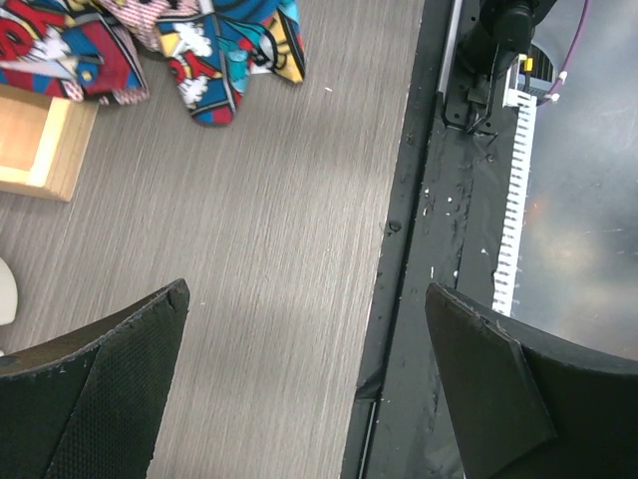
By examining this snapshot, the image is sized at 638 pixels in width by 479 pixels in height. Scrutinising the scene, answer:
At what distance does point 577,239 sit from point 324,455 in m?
0.38

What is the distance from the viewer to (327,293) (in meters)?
0.42

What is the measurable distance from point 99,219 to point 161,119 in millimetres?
130

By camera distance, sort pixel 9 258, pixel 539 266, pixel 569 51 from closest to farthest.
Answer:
pixel 9 258 → pixel 539 266 → pixel 569 51

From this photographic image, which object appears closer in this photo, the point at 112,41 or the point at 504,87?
the point at 112,41

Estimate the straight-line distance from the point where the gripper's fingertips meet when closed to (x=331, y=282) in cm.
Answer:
27.8

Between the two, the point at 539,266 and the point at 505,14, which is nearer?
the point at 505,14

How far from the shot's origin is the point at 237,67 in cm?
42.5

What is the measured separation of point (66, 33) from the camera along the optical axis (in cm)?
36.8

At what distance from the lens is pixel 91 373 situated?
8.3 cm

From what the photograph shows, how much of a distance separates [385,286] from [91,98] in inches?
14.60

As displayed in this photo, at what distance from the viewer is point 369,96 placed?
1.549ft

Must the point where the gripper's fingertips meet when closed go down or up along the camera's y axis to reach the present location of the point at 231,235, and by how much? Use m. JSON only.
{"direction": "up", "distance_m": 0.025}

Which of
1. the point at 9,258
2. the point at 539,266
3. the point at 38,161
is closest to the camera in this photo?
the point at 38,161

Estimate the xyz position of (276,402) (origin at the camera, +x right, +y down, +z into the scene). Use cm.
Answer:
(-4.4, 16.3, 39.7)

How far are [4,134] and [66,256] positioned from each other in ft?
0.49

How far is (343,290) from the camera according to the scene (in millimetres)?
426

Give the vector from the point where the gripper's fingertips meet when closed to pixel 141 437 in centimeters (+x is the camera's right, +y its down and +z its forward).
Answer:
(-4.6, 3.6, -4.2)

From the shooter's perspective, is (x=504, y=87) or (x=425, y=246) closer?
(x=425, y=246)

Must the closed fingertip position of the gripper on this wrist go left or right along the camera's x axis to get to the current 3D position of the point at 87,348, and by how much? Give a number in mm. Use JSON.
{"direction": "left", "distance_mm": 47}

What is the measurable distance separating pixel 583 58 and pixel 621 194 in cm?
18.8

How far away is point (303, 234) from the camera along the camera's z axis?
432 millimetres

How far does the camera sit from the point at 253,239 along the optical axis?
424mm

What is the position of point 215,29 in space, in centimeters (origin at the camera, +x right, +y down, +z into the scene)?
(-11.2, -22.8, 41.8)

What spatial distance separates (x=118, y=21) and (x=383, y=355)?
0.45 metres

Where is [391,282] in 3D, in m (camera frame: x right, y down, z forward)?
(0.082, 0.047, 0.451)

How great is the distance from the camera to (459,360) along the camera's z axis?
11.8 cm
